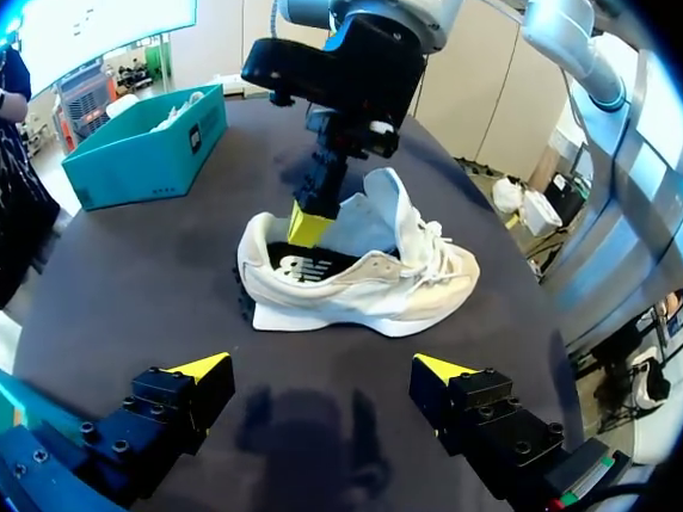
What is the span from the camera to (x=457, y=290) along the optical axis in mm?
264

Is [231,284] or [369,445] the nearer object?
[369,445]

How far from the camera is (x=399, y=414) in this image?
0.218m

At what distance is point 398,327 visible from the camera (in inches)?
10.36

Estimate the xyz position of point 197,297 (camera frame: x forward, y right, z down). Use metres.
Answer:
(0.273, -0.177, 0.051)

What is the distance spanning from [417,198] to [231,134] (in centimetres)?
50.4

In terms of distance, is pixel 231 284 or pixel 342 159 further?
pixel 231 284

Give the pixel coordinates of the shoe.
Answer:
[363,282]

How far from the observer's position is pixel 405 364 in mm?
256

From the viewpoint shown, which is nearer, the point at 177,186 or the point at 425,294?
the point at 425,294

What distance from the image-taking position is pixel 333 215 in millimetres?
184

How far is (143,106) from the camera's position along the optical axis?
480 mm

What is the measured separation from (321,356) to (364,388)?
5.7 cm

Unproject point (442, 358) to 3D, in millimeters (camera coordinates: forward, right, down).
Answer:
(264, 121, 120)

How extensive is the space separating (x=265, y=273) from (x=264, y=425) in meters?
0.149

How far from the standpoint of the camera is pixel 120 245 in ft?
0.991

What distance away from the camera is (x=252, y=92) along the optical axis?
5.405 feet

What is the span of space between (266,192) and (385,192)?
27.0 centimetres
